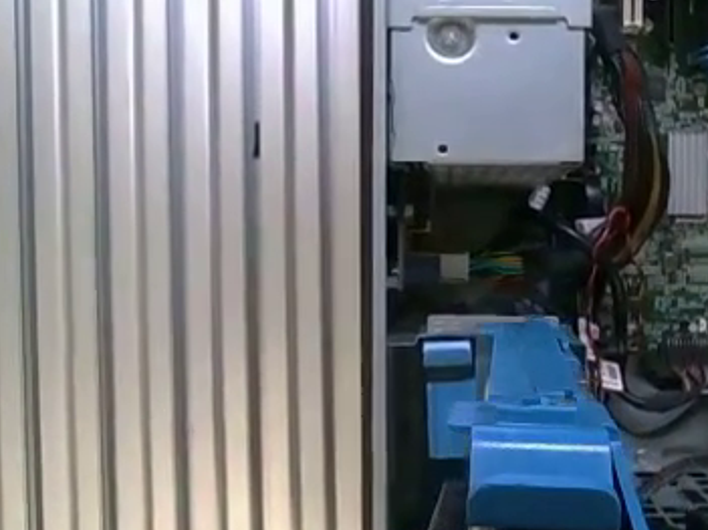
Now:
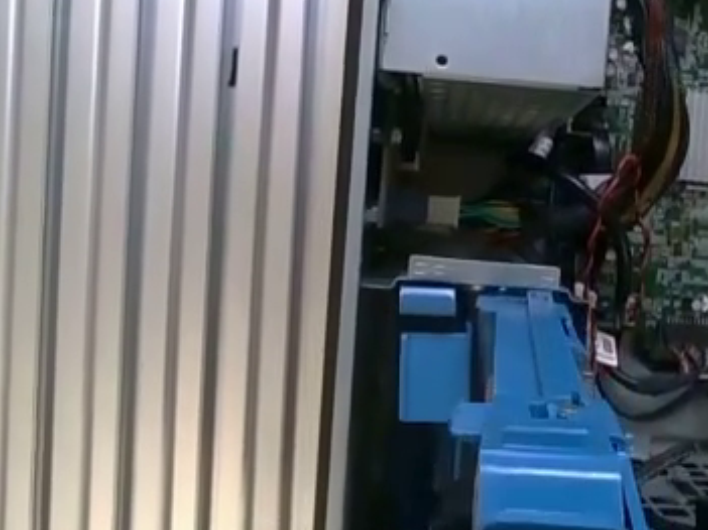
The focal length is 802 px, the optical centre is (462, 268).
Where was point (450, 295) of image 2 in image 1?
[466, 346]
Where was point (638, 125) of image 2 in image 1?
[625, 172]
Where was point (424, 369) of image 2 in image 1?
[447, 412]
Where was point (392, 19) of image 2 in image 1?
[397, 117]
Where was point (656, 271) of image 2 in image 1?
[654, 298]
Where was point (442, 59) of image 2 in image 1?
[443, 147]
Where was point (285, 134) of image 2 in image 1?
[307, 198]
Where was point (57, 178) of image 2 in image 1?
[106, 253]
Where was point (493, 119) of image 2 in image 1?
[493, 181]
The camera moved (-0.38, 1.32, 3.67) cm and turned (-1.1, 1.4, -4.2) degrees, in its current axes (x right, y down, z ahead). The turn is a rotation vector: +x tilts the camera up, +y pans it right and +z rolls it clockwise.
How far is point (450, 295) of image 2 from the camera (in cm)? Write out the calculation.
Match in image 1: (466, 346)
Lens distortion: small
Corrected for the turn = (466, 346) rotated by (1.1, -1.4, 4.2) degrees = (441, 330)
Shift in y = 330 - 295 = 35 px
Pixels from centre = 330 - 268 = 62 px
Depth = (focal length * move down - pixels from centre * move ahead) / shift = (802 * 1.32 - 62 * 3.67) / 35 = (1058.64 - 227.54) / 35 = 831.1 / 35 = 23.7 cm
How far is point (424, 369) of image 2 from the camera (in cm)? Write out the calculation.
Match in image 1: (447, 412)
Lens distortion: small
Corrected for the turn = (447, 412) rotated by (1.1, -1.4, 4.2) degrees = (418, 394)
Shift in y = 394 - 369 = 25 px
Pixels from centre = 394 - 268 = 126 px
Depth = (focal length * move down - pixels from centre * move ahead) / shift = (802 * 1.32 - 126 * 3.67) / 25 = (1058.64 - 462.42) / 25 = 596.22 / 25 = 23.8 cm
